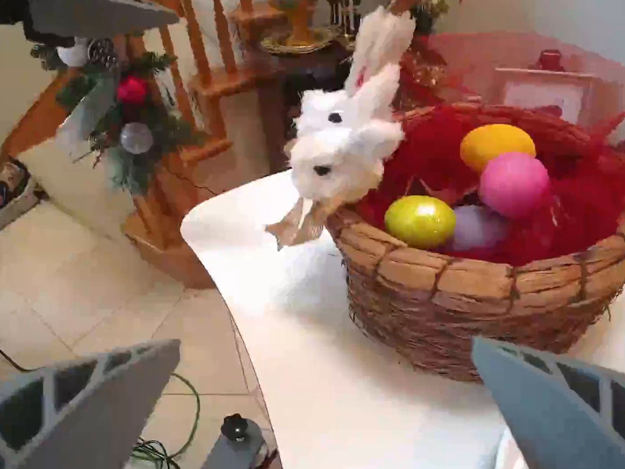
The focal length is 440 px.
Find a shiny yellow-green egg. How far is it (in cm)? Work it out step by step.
Position in the image: (418, 222)
Endpoints: (384, 216), (455, 227)
Size in pixels = √((455 - 384)² + (227 - 216)²) = 72 px
Actual size ≈ 4.4 cm
Distance from the camera = focal length · actual size / size in pixels = 440 · 4.4 / 72 = 26.9 cm
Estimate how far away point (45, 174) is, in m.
1.897
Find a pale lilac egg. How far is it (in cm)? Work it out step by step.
Position in the image: (477, 228)
Endpoints: (455, 227), (508, 229)
Size in pixels = √((508 - 455)² + (229 - 227)²) = 53 px
Actual size ≈ 3.4 cm
Distance from the camera = focal length · actual size / size in pixels = 440 · 3.4 / 53 = 28.2 cm
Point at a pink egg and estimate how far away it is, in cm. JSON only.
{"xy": [515, 184], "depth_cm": 24.6}
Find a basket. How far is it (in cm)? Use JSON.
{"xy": [475, 289], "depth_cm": 22.8}
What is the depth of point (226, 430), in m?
0.951
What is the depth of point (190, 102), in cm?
147.6
